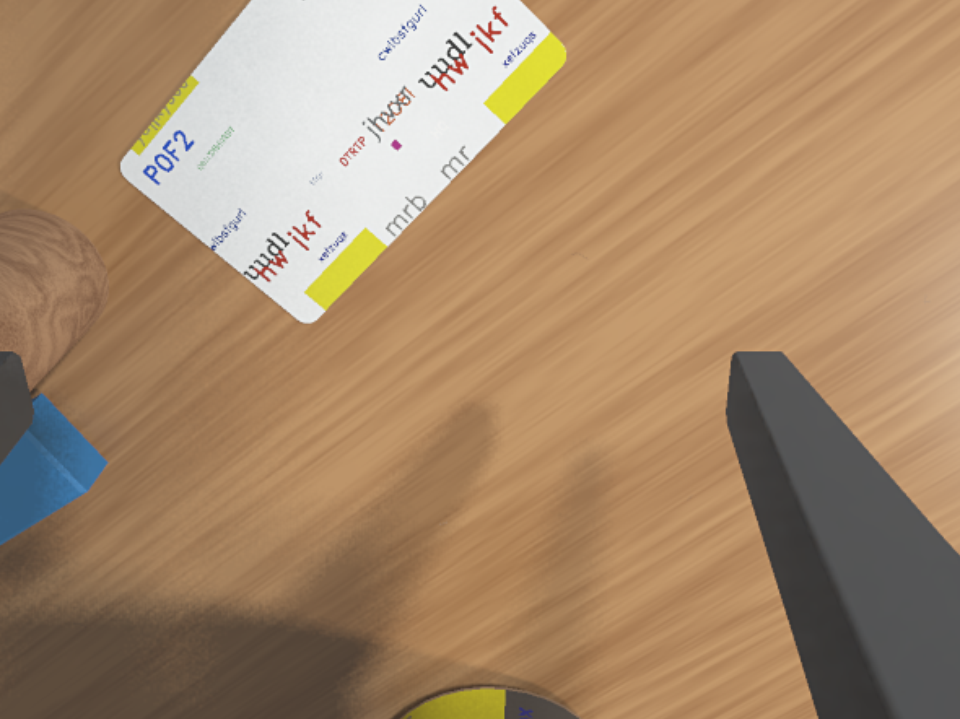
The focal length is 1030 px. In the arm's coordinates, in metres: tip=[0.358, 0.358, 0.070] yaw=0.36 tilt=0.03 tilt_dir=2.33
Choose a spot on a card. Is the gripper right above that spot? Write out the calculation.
Card: pixel (340, 114)
Spot straight below the gripper: (430, 208)
Offset right in the image ~ -0.018 m
Offset up in the image ~ 0.021 m
Image right, in the arm's axes = (cos(yaw), sin(yaw)) = (cos(0.36), sin(0.36)) = (0.936, 0.352)
Image up, in the arm's axes = (-sin(yaw), cos(yaw)) = (-0.352, 0.936)
Move = offset right * image right + offset up * image up = -0.018 * (0.936, 0.352) + 0.021 * (-0.352, 0.936) = (-0.024, 0.013) m
New position = tip + move = (0.358, 0.358) + (-0.024, 0.013) = (0.334, 0.371) m
Distance to move = sqrt((-0.024)**2 + 0.013**2) = 0.027 m
Lined up (within 0.02 m)? 0.027 >= 0.02, so no
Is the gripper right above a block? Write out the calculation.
Block: pixel (43, 472)
Spot straight below the gripper: (430, 208)
Offset right in the image ~ -0.091 m
Offset up in the image ~ -0.060 m
Image right, in the arm's axes = (cos(yaw), sin(yaw)) = (cos(0.36), sin(0.36)) = (0.936, 0.352)
Image up, in the arm's axes = (-sin(yaw), cos(yaw)) = (-0.352, 0.936)
Move = offset right * image right + offset up * image up = -0.091 * (0.936, 0.352) + (-0.060) * (-0.352, 0.936) = (-0.064, -0.088) m
New position = tip + move = (0.358, 0.358) + (-0.064, -0.088) = (0.294, 0.270) m
Distance to move = sqrt((-0.064)**2 + (-0.088)**2) = 0.109 m
Lined up (within 0.02 m)? 0.109 >= 0.02, so no
